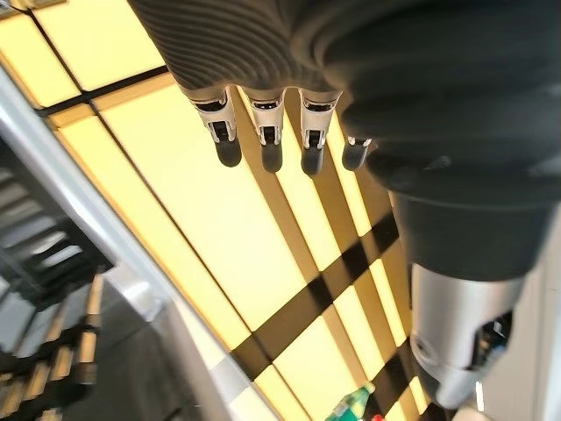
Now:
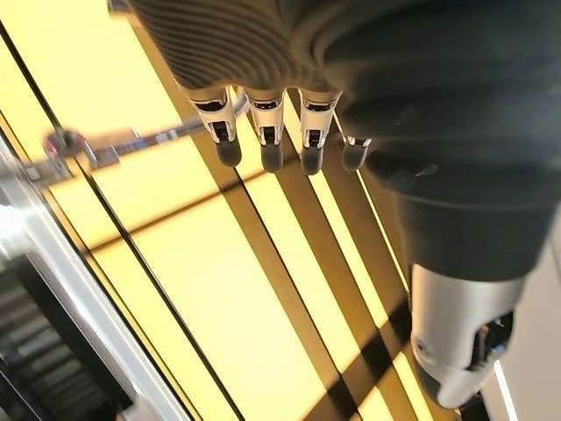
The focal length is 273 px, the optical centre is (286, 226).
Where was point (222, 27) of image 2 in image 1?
on the gripper
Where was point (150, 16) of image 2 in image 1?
on the gripper
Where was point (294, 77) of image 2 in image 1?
on the gripper
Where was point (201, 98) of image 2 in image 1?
on the gripper
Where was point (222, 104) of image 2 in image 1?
on the gripper
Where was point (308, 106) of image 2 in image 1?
on the gripper
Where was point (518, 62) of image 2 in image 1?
on the gripper
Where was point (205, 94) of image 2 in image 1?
on the gripper
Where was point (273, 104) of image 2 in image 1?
on the gripper
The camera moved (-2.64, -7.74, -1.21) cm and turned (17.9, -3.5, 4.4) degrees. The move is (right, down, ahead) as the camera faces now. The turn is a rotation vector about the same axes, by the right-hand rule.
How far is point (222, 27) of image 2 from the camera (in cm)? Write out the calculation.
Match in image 1: it moves with the camera, so can't triangulate
Depth ≈ 6.5 cm
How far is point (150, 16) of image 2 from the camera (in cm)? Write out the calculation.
Match in image 1: it moves with the camera, so can't triangulate
Depth ≈ 6.7 cm
